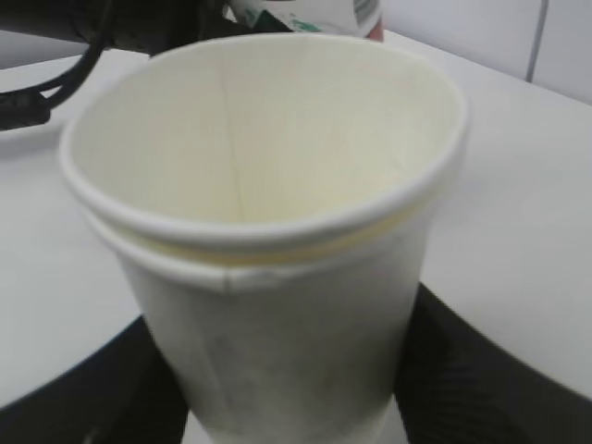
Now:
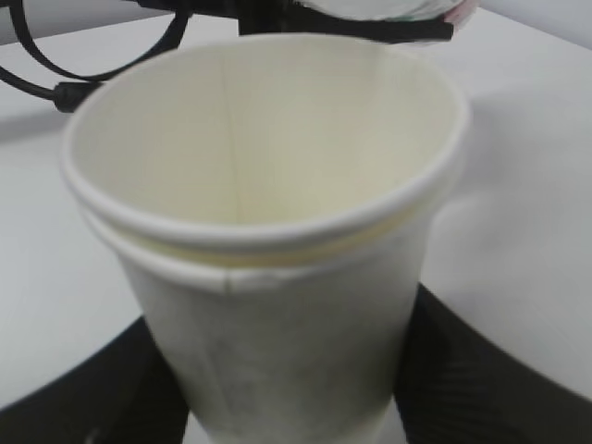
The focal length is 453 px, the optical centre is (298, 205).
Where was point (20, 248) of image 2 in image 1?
out of view
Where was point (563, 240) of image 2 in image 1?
[481, 241]
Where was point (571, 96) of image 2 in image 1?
[490, 118]
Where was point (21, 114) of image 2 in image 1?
out of view
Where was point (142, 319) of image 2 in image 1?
on the gripper
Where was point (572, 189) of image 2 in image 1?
[489, 197]
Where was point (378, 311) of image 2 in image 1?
on the gripper
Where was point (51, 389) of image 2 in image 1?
on the gripper
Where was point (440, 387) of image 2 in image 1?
on the gripper
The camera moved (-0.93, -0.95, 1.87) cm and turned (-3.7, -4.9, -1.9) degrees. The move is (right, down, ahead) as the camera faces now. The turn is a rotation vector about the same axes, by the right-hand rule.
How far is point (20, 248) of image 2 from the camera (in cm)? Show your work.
In image 1: out of view, so can't triangulate
Depth ~ 27.5 cm
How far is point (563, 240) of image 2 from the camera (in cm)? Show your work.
In image 1: (481, 241)
Lens distortion: small
With the camera's turn undone = (481, 241) rotated by (3.7, 4.9, 1.9) degrees = (526, 219)
Disparity in x = 526 - 563 = -37 px
Pixels from centre = 526 - 298 = 228 px
Depth = (focal length * move right - pixels from centre * move ahead) / disparity = (453 * (-0.93) - 228 * 1.87) / (-37) = (-421.29 - 426.36) / (-37) = -847.65 / (-37) = 22.9 cm
